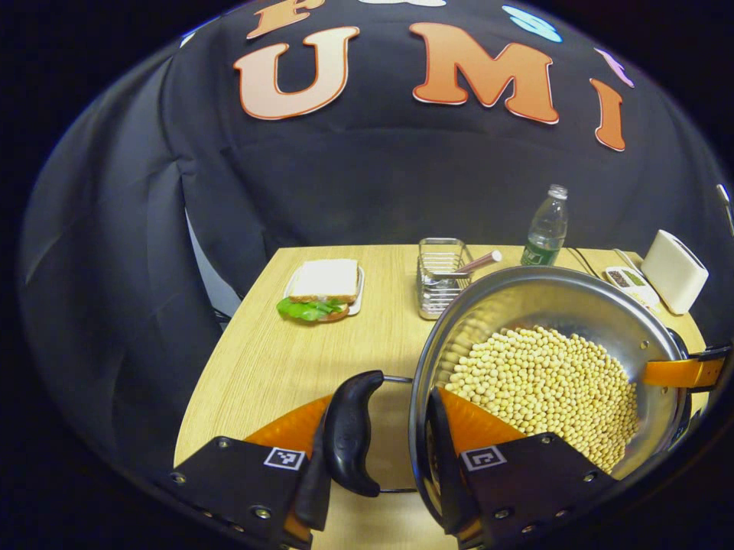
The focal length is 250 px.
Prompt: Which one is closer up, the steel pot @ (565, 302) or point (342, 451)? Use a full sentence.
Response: Of the steel pot @ (565, 302) and point (342, 451), the lower depth value goes to point (342, 451).

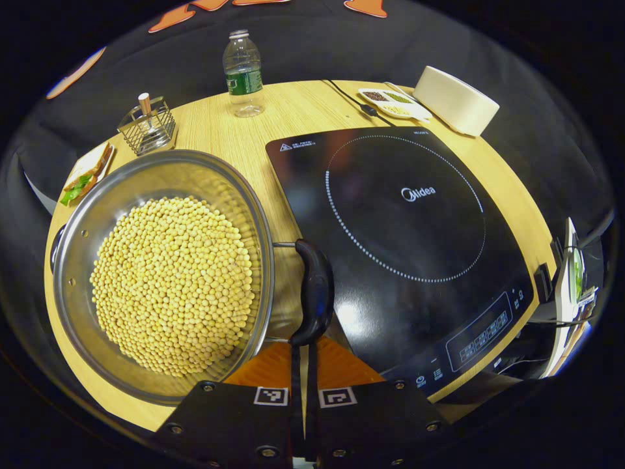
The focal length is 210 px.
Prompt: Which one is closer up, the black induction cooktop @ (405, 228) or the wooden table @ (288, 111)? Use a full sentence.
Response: Of the black induction cooktop @ (405, 228) and the wooden table @ (288, 111), the lower depth value goes to the black induction cooktop.

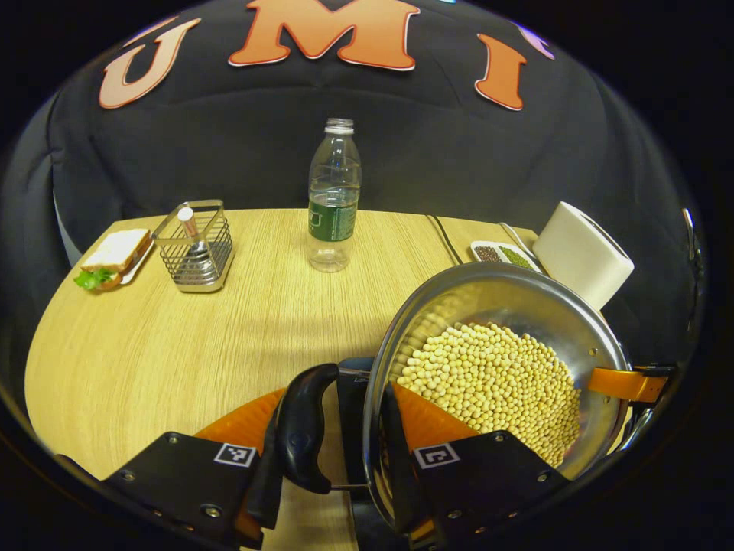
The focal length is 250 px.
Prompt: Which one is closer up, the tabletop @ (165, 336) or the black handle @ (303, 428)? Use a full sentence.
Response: Of the tabletop @ (165, 336) and the black handle @ (303, 428), the lower depth value goes to the black handle.

